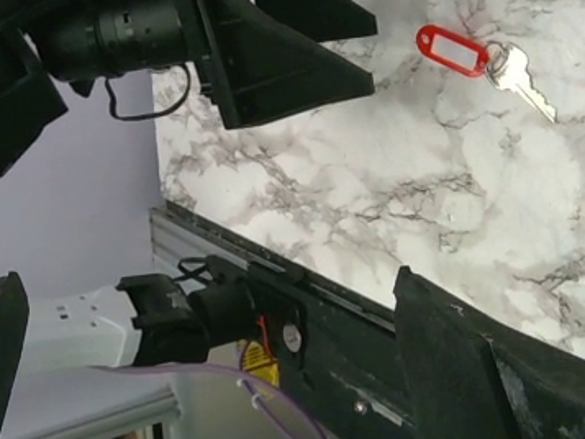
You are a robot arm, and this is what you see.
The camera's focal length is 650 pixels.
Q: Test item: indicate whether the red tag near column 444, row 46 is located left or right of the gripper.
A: right
